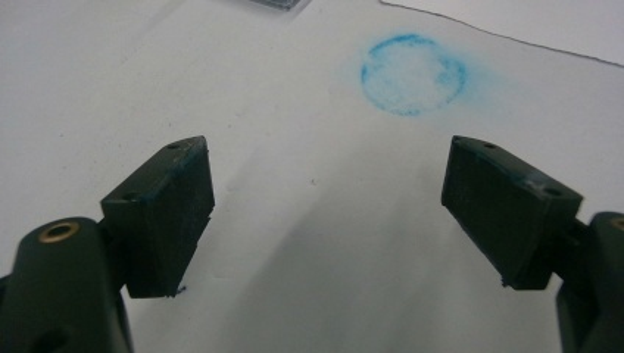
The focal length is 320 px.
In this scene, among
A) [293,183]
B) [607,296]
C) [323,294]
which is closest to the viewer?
[607,296]

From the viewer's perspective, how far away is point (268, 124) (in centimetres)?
14.9

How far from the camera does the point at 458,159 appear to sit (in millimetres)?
92

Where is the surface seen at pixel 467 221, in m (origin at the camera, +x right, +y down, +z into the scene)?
(0.044, 0.013, 0.091)

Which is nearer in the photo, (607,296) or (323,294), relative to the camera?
(607,296)

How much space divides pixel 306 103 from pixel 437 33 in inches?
2.88

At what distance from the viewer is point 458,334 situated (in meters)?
0.096

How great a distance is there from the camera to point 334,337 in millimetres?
102

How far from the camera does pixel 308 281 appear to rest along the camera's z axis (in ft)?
0.368

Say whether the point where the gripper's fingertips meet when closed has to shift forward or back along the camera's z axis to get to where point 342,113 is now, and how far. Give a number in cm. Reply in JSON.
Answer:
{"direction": "forward", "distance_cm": 3.6}

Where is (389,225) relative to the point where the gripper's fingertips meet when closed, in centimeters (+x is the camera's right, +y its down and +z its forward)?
(2.3, 2.2, 0.8)

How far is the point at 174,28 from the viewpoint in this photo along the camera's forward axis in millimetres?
200

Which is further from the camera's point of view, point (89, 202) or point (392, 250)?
point (89, 202)

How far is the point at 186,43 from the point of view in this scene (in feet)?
0.624

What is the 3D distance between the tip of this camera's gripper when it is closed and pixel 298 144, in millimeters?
36

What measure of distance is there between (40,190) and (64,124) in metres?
0.042

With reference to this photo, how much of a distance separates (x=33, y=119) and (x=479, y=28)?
0.812ft

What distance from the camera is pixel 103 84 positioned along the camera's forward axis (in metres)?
0.188

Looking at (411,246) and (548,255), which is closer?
(548,255)

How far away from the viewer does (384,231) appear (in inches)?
4.54

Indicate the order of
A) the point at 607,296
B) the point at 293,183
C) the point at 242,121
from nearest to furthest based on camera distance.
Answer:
the point at 607,296 < the point at 293,183 < the point at 242,121

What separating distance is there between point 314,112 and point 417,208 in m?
0.063

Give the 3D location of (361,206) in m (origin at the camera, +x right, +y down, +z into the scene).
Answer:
(0.019, 0.011, 0.121)

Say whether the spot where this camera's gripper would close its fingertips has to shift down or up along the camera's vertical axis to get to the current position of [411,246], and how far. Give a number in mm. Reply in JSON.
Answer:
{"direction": "down", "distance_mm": 29}

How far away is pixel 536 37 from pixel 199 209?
0.159m

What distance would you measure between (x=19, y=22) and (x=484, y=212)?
338mm

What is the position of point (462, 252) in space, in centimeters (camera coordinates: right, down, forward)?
(5.1, 2.5, 10.7)
